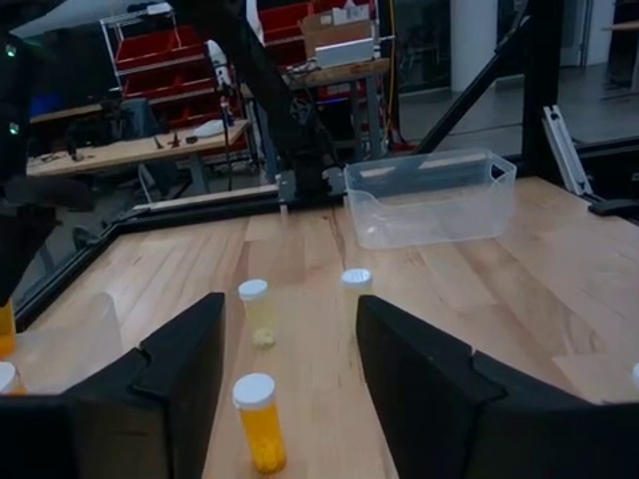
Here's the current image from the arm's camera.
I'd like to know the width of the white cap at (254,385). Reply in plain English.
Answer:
The span of the white cap at (254,385) from edge to edge is 2.5 cm.
